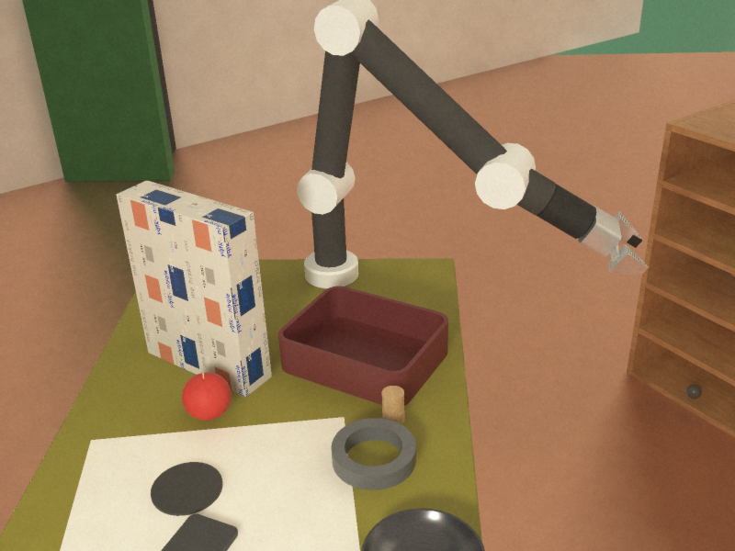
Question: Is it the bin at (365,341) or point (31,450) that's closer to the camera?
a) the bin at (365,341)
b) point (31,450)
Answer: a) the bin at (365,341)

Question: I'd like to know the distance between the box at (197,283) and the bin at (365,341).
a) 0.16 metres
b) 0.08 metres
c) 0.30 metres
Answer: c) 0.30 metres

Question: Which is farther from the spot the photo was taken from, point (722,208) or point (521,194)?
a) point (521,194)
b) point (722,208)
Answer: b) point (722,208)

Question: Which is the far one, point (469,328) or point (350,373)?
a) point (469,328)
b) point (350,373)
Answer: a) point (469,328)

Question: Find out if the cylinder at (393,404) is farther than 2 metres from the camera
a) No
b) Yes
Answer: a) No

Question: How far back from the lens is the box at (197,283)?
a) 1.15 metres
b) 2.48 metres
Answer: a) 1.15 metres

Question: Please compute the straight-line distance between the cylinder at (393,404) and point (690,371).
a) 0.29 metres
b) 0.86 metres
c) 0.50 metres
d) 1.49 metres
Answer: d) 1.49 metres

